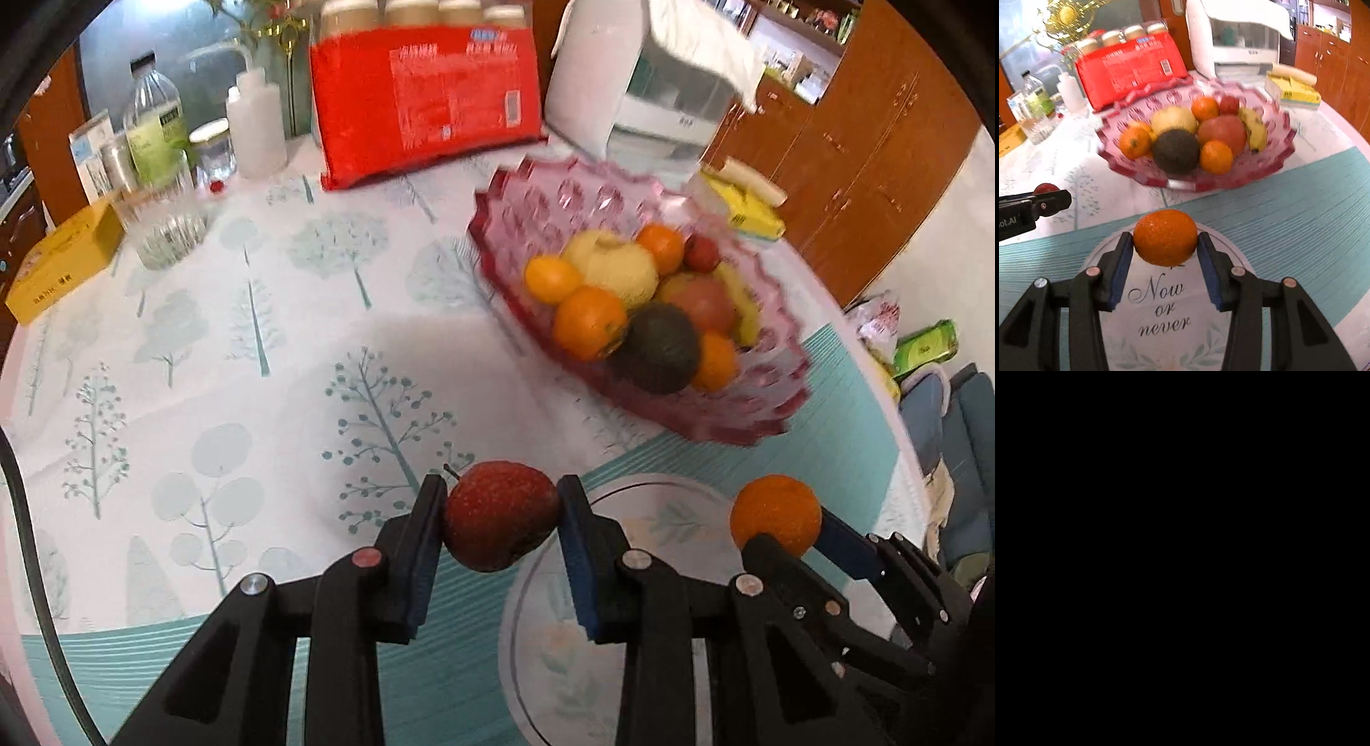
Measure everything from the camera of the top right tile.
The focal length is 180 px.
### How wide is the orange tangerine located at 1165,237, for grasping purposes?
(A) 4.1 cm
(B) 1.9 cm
A

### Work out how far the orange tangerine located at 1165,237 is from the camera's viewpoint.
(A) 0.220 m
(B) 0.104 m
B

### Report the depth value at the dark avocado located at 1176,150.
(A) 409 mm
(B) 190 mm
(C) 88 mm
B

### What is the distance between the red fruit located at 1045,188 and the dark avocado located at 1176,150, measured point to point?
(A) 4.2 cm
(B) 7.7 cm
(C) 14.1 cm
C

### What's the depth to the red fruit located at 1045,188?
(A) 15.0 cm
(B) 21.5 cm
A

